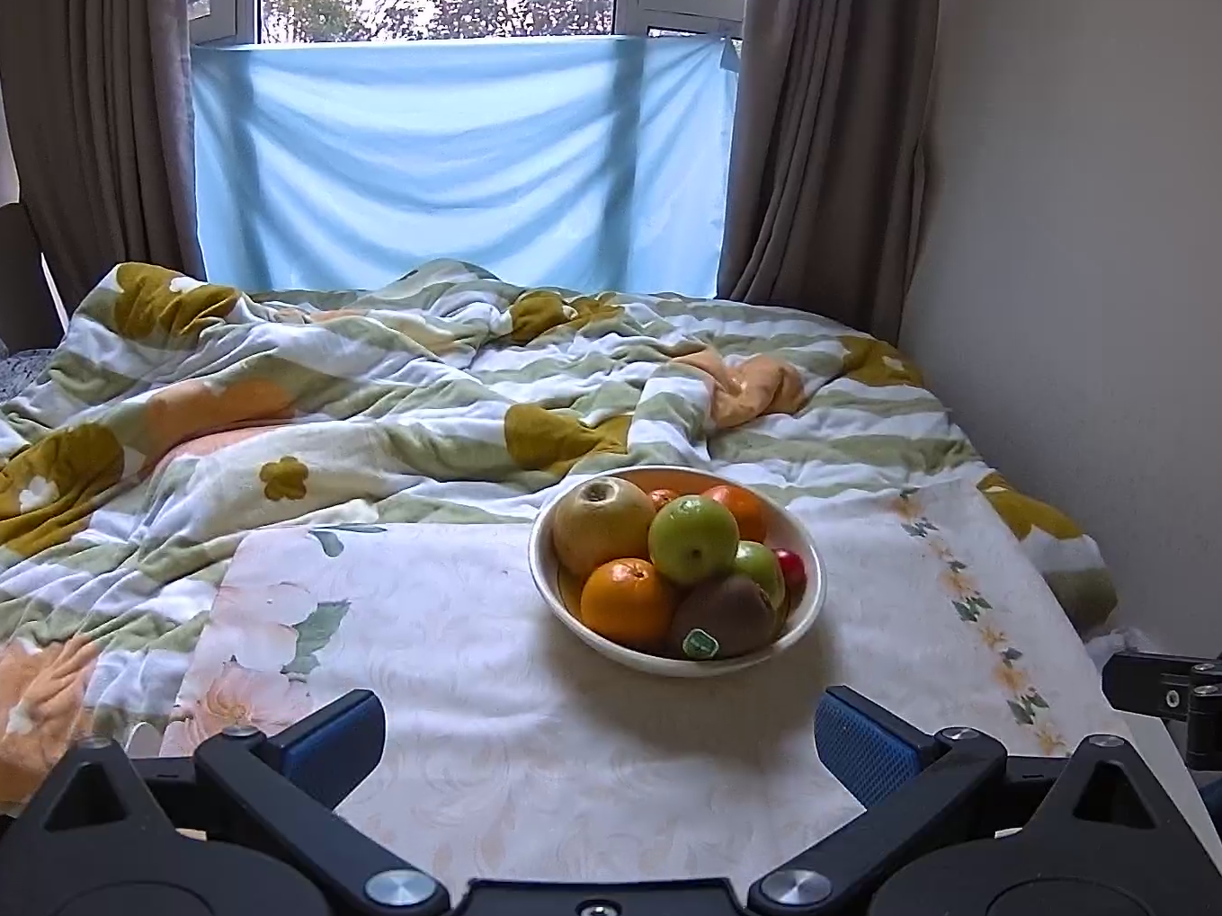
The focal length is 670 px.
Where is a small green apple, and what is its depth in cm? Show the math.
Location: (695, 533)
Edges: (649, 557), (735, 520)
Apparent size = sqrt((735 - 649)^2 + (557 - 520)^2) = 94 px
True size ≈ 5.4 cm
Distance from the camera = focal length * true size / apparent size = 670 * 5.4 / 94 = 38.5 cm
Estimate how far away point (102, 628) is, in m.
0.607
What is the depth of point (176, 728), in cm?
33.0
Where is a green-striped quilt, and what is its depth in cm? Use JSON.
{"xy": [56, 553], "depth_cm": 68.0}
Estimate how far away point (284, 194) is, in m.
1.312
